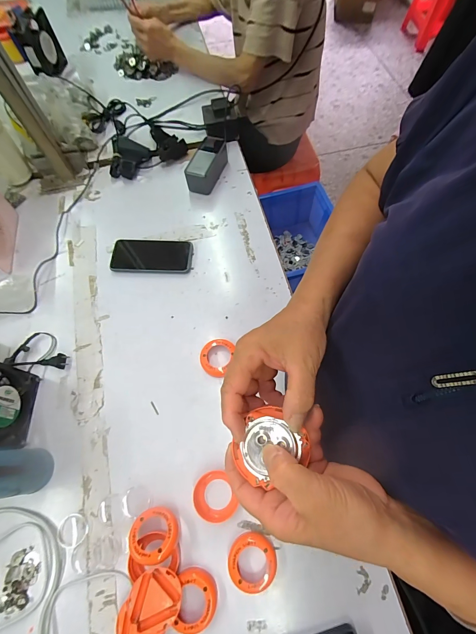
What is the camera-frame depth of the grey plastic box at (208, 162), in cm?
65.1
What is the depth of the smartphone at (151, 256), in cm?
58.5
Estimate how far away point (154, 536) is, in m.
0.39
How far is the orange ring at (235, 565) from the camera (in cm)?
39.6
